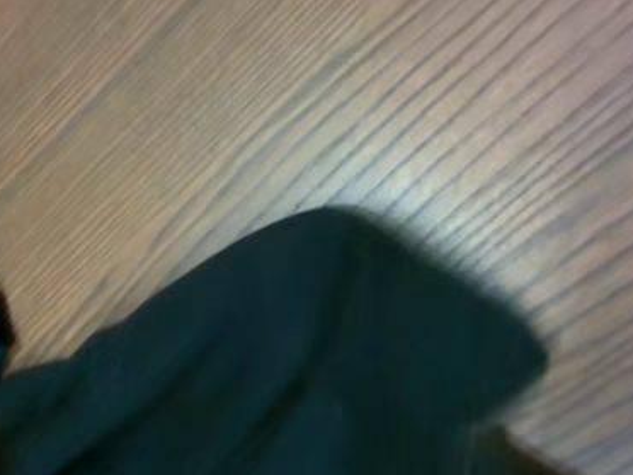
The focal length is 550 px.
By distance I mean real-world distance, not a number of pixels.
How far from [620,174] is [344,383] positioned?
0.444 feet

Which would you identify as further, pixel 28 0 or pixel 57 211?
pixel 28 0

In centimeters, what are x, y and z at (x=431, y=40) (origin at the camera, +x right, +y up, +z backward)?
(4.9, 8.7, -25.5)

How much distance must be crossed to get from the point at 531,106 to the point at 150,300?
7.66 inches

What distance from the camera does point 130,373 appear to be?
0.26 m

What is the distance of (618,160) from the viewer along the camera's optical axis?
231mm

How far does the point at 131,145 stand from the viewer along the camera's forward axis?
0.949 feet

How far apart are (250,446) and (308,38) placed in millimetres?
194

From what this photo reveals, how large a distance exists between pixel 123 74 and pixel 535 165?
21.2 cm

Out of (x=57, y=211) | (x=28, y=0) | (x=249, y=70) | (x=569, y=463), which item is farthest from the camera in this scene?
(x=28, y=0)

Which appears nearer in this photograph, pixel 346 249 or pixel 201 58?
pixel 346 249

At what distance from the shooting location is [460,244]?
24.2 centimetres

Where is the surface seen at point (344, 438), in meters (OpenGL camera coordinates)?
(0.011, -0.087, -0.241)

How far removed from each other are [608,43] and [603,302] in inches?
3.99

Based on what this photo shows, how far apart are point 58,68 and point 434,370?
0.863 ft

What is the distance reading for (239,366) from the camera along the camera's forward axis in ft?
0.83

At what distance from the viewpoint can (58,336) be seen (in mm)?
288

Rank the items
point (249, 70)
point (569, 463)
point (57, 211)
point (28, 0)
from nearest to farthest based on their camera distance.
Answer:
point (569, 463)
point (249, 70)
point (57, 211)
point (28, 0)

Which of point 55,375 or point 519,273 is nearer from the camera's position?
point 519,273

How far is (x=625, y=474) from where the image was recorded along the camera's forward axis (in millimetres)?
218

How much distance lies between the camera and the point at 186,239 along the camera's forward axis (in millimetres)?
275

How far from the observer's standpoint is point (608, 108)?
234 millimetres

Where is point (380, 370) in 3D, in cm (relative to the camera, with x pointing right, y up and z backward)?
(2.6, -5.7, -24.1)
